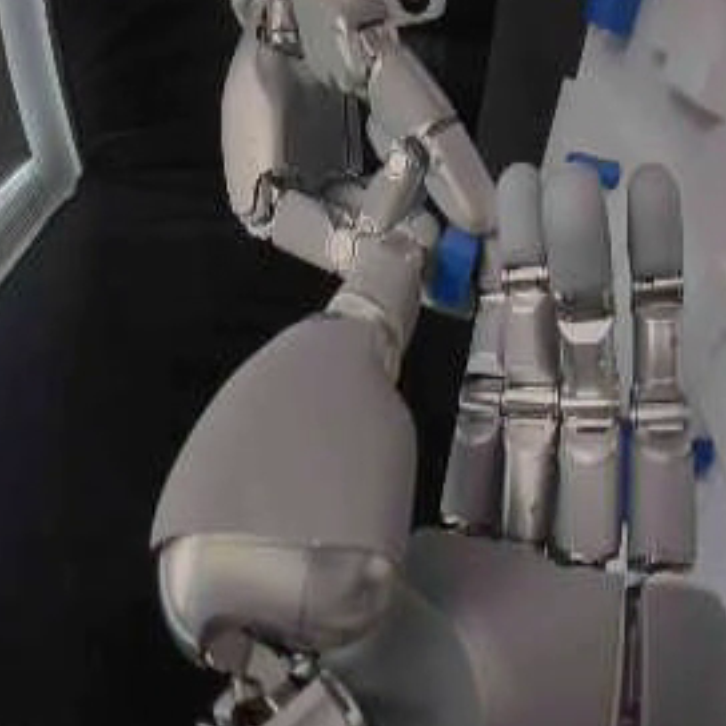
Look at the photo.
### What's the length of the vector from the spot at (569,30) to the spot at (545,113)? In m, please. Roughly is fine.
0.08

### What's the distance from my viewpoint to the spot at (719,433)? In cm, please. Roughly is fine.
12

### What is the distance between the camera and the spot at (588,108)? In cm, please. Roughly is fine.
23

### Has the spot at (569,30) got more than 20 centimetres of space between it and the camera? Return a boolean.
True

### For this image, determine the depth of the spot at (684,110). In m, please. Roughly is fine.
0.13

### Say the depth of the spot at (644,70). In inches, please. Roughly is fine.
6

